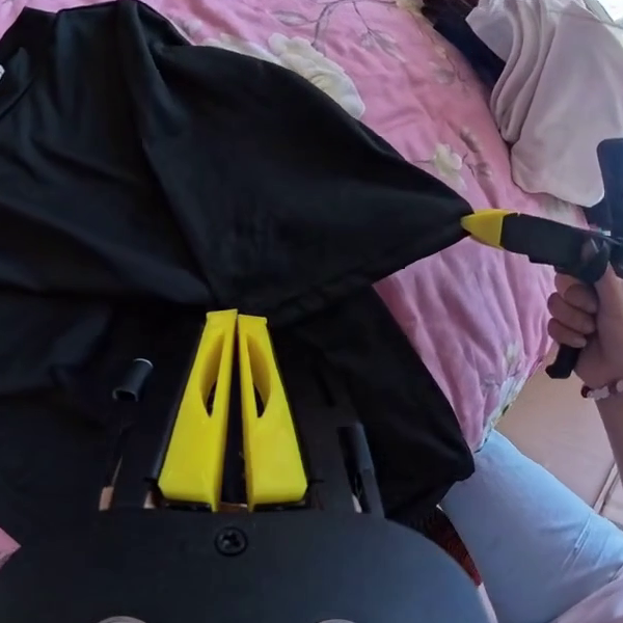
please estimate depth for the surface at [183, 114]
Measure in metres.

0.213 m.

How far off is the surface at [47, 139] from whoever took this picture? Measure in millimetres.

159 mm.

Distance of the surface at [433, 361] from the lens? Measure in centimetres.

31.8 cm.

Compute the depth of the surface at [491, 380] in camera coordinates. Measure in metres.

0.355 m.

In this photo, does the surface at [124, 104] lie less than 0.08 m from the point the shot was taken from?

No.

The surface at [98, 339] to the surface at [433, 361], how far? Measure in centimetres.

33.3 cm.

